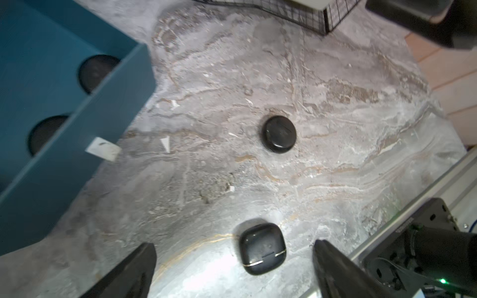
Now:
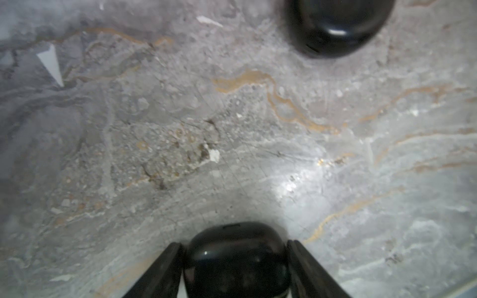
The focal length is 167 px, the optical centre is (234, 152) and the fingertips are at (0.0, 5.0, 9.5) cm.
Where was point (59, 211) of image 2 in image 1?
[152, 212]
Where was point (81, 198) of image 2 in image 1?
[165, 206]
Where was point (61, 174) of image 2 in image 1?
[158, 193]
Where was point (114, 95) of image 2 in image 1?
[191, 158]
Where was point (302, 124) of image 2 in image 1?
[268, 178]
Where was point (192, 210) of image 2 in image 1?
[220, 215]
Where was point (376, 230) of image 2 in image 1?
[303, 229]
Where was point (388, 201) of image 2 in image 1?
[306, 214]
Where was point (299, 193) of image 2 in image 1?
[268, 209]
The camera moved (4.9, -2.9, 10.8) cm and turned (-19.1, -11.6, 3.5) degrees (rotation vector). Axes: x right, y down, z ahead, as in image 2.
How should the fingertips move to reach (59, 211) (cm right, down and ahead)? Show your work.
In image 1: (152, 212)
Lens distortion: small
Without the rotation = (152, 212) rotated by (19.1, 11.6, -3.5) degrees = (196, 155)
Shift in x = 196 - 59 = 137 px
Pixels from centre = 196 - 234 = -38 px
Depth = (focal length × move right - pixels from centre × move ahead) / shift = (167 × 4.9 - (-38) × 10.8) / 137 = (818.3 - (-410.4)) / 137 = 1228.7 / 137 = 9.0 cm
Right of the camera ≈ -9.4 cm
Down from the camera ≈ 3.0 cm
Offset = (right, down, depth) - fingertips = (-9.4, 3.0, 9.0) - (0.0, 5.0, 9.5) = (-9.4, -2.0, -0.5) cm
If I closed now, would that point be between the fingertips? no
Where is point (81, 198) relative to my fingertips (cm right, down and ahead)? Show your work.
In image 1: (165, 206)
Lens distortion: small
Without the rotation = (165, 206) rotated by (19.1, 11.6, -3.5) degrees = (206, 150)
Shift in x = 206 - 81 = 125 px
Pixels from centre = 206 - 234 = -28 px
Depth = (focal length × move right - pixels from centre × move ahead) / shift = (167 × 4.9 - (-28) × 10.8) / 125 = (818.3 - (-302.4)) / 125 = 1120.7 / 125 = 9.0 cm
Right of the camera ≈ -8.2 cm
Down from the camera ≈ 2.3 cm
Offset = (right, down, depth) - fingertips = (-8.2, 2.3, 9.0) - (0.0, 5.0, 9.5) = (-8.2, -2.7, -0.5) cm
If I closed now, would that point be between the fingertips? no
